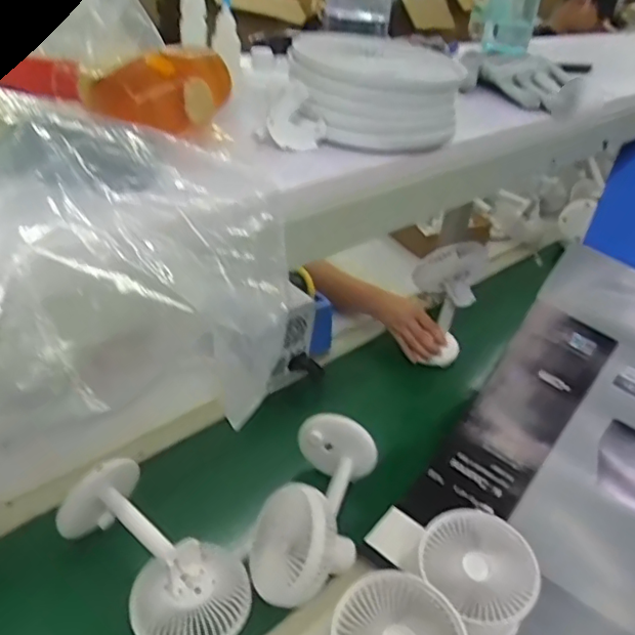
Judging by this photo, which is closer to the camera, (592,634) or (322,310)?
(592,634)

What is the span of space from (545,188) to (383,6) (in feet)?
4.28

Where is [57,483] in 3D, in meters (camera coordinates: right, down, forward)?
(-0.346, 0.222, 0.778)

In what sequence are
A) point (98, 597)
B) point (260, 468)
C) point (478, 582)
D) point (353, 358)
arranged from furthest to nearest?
point (353, 358) > point (260, 468) > point (98, 597) > point (478, 582)

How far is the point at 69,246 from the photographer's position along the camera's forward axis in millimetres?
279

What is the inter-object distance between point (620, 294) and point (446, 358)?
0.33 meters

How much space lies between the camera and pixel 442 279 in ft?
3.29

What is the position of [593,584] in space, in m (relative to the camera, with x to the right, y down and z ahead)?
(0.339, 0.327, 0.717)

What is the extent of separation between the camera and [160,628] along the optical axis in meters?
0.62

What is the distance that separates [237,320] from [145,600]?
462mm

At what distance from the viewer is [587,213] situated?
4.593 ft

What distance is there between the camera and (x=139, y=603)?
2.074ft

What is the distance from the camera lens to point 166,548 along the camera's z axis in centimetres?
66.3

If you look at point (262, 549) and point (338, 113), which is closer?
point (338, 113)

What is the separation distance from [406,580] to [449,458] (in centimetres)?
29.6

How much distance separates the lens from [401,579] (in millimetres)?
602

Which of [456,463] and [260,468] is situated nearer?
[456,463]

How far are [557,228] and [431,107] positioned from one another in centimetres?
114.8

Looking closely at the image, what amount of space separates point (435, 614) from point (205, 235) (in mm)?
468

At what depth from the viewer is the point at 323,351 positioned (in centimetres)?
107.3

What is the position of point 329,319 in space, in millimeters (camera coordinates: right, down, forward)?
(21, 3, 1051)

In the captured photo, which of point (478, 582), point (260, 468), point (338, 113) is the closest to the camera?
point (338, 113)

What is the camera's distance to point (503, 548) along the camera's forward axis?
2.232ft
